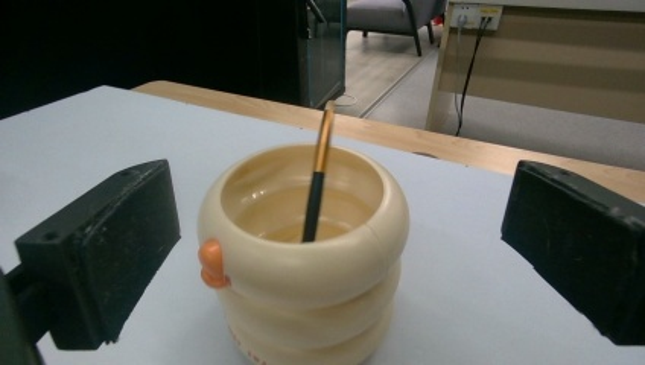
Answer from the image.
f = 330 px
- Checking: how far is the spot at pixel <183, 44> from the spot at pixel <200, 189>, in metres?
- 1.364 metres
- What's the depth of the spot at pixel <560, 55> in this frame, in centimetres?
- 119.4 centimetres
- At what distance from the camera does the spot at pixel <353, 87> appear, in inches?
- 95.6 inches
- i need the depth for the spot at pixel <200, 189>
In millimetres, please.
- 323 millimetres
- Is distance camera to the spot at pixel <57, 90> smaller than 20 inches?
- No
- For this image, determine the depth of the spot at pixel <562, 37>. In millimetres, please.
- 1163 millimetres
